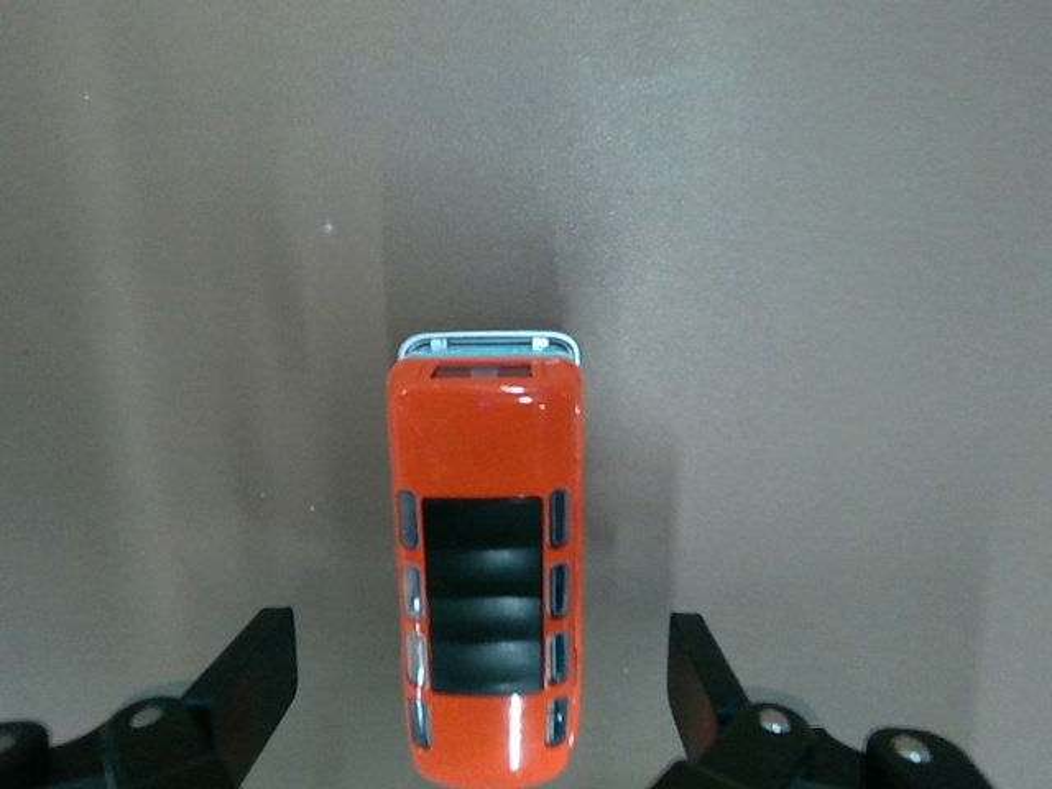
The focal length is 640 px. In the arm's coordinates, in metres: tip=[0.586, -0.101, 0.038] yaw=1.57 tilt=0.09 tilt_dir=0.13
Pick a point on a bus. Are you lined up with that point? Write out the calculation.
Bus: pixel (489, 594)
Where the gripper would land: (488, 628)
Offset right in the picture ≈ 0.002 m
Offset up in the picture ≈ 0.020 m
Picture right, in the arm's axes = (cos(yaw), sin(yaw)) = (cos(1.57), sin(1.57)) = (0.001, 1.000)
Picture up, in the arm's axes = (-sin(yaw), cos(yaw)) = (-1.000, 0.001)
Move = offset right * picture right + offset up * picture up = 0.002 * (0.001, 1.000) + 0.020 * (-1.000, 0.001) = (-0.020, 0.002) m
Goal = tip + move = (0.586, -0.101) + (-0.020, 0.002) = (0.566, -0.099) m
Length of the move = sqrt((-0.020)^2 + 0.002^2) = 0.02010 m
Lined up (within 0.02 m)? 0.02010 >= 0.02, so no
